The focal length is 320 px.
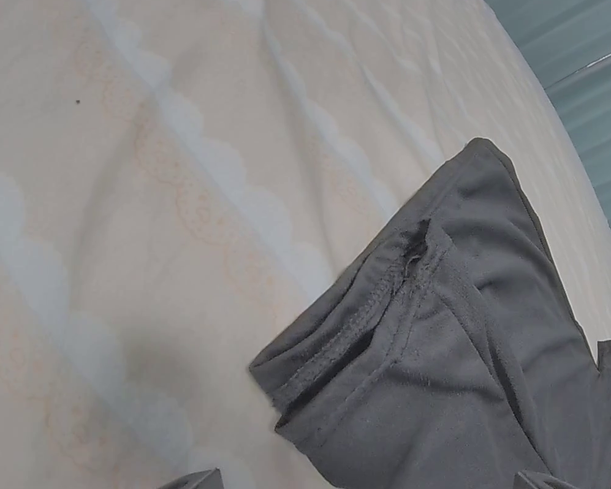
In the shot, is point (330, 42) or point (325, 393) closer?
point (325, 393)

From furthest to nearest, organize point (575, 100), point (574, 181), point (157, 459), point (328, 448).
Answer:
point (575, 100), point (574, 181), point (328, 448), point (157, 459)

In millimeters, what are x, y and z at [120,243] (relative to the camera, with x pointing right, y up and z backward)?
(-62, 3, -103)

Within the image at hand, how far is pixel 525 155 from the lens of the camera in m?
0.404

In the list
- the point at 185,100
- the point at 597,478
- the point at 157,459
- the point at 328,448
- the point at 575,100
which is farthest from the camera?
the point at 575,100

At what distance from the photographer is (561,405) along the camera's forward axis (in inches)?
8.23

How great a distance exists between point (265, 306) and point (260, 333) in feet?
0.034

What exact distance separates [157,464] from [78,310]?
0.053 metres

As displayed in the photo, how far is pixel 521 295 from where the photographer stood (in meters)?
0.219

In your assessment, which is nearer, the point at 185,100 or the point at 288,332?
the point at 288,332

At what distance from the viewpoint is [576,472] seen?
0.647 feet

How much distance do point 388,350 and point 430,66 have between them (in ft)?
1.046

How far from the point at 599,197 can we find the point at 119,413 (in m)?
1.850

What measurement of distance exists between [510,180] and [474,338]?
0.181 metres

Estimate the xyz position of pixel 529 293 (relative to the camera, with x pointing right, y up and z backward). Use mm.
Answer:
(192, -34, -230)

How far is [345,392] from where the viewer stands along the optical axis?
112mm

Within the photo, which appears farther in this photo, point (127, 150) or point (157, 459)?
point (127, 150)

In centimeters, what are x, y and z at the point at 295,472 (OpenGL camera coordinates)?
(-0.7, -8.1, -9.7)

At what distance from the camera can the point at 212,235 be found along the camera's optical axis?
0.391ft

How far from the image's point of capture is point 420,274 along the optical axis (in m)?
0.153

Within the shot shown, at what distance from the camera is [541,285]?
250mm

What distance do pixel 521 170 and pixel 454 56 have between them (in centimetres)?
18.0

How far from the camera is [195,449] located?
0.087 meters
